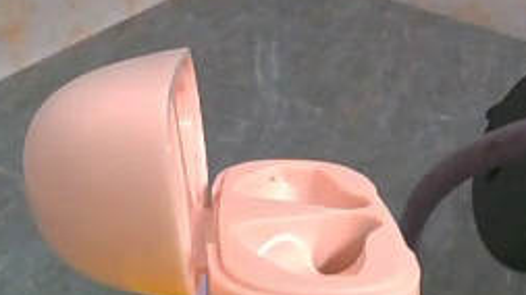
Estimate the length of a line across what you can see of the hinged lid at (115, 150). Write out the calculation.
True size ≈ 2.1 cm
Endpoints: (115, 65), (115, 285)
Size in pixels = 285 - 65 = 220 px
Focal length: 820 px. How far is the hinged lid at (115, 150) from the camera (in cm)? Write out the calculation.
Distance = focal length × true size / size in pixels = 820 × 2.1 / 220 = 7.8 cm
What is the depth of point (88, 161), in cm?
7.3
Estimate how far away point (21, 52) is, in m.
0.75
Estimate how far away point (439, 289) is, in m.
0.49
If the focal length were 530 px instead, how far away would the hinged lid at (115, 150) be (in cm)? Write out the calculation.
Distance = focal length × true size / size in pixels = 530 × 2.1 / 220 = 5.1 cm
